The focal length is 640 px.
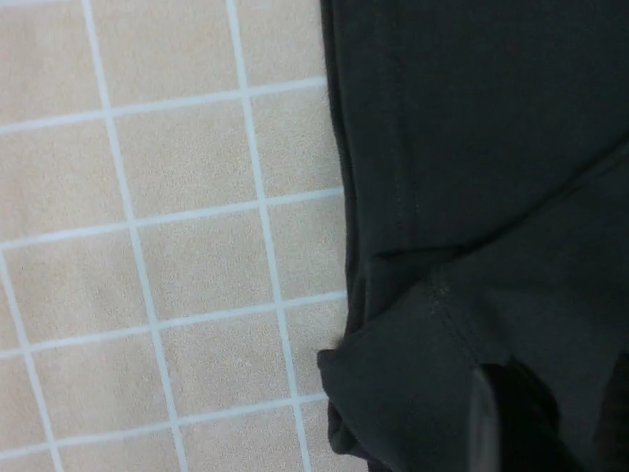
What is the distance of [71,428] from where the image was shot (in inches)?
9.70

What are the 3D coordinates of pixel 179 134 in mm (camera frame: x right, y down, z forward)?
(-47, -35, 227)

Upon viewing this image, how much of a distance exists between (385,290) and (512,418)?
5.59 inches

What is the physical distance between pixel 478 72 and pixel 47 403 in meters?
0.199

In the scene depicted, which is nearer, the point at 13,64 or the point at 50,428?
the point at 13,64

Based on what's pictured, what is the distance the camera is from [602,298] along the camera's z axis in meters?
0.236

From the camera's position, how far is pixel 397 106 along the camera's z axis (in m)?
0.224

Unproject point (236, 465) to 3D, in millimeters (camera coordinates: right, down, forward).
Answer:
(-31, 91, 253)

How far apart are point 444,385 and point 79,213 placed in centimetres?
14.7

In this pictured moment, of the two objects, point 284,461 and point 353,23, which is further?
point 284,461

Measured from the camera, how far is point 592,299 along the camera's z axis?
9.29 inches

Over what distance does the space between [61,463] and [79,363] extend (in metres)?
0.043

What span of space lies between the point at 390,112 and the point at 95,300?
12.6 cm

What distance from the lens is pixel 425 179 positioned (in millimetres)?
229

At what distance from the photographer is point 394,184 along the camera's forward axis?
229 millimetres

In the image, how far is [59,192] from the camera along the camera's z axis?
0.228 m

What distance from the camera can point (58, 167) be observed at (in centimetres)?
22.6

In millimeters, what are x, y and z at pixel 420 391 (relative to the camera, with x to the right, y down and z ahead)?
(40, 59, 241)

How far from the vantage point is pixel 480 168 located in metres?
0.229

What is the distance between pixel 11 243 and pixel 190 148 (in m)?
0.073
